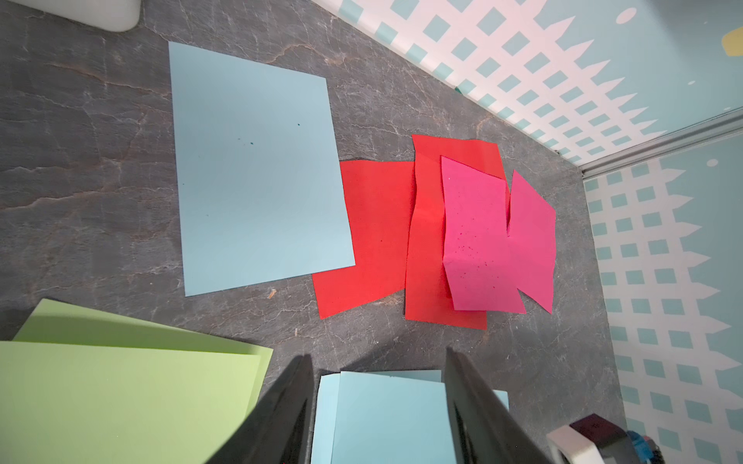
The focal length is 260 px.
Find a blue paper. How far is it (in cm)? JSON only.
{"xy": [264, 218], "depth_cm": 24.0}
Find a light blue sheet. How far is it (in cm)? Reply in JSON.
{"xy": [326, 411], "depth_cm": 23.2}
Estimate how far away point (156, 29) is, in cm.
22.6
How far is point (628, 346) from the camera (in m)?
0.59
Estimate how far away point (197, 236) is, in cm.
21.1
